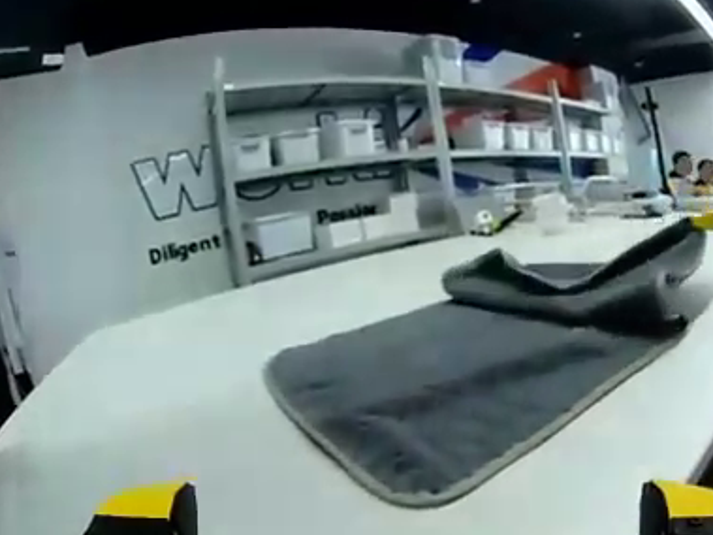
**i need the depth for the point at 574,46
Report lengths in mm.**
~3730 millimeters.

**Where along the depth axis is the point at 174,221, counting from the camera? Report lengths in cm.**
~261 centimeters.

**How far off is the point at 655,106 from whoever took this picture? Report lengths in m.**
~1.69 meters.

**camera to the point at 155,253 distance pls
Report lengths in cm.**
~256 centimeters.

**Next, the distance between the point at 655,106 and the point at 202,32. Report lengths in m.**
~3.18 meters.

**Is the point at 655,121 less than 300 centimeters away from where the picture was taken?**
Yes.

